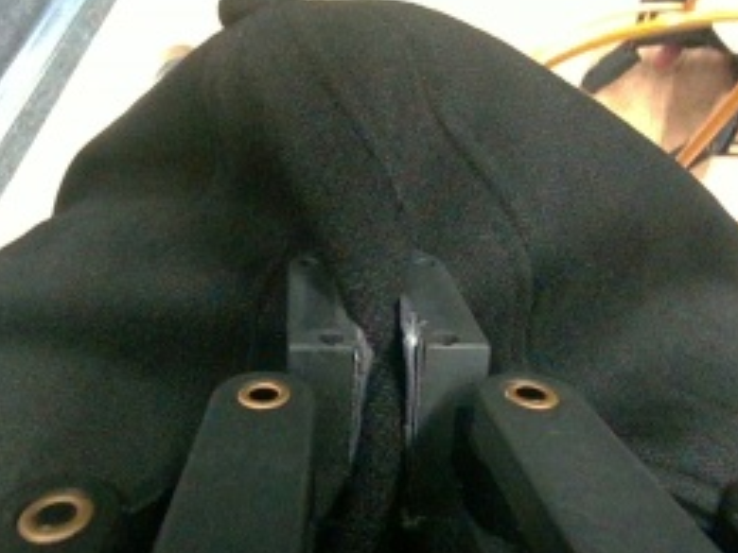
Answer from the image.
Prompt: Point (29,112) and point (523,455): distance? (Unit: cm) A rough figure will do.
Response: 133

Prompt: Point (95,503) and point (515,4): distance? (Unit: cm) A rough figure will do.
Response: 54

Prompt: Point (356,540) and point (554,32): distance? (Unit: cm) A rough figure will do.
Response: 50

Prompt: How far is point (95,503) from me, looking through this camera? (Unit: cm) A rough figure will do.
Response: 6

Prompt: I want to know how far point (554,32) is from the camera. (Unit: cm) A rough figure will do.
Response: 50

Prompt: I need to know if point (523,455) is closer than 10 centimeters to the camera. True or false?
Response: True

